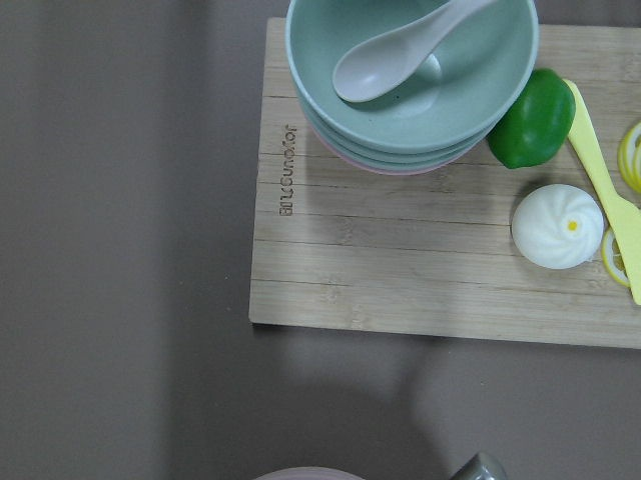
Find the distance between the surface at [331, 122] and the camera. Report lengths in centimeters. Leave out the unit. -> 24.3
Tell me the distance between the camera and the surface at [593, 127]. Report lengths in centimeters. Leave out the unit. -> 34.5
Q: distance between the surface at [7, 184] and the surface at [626, 164] (centimeters)? Leave out the unit. -> 48.8
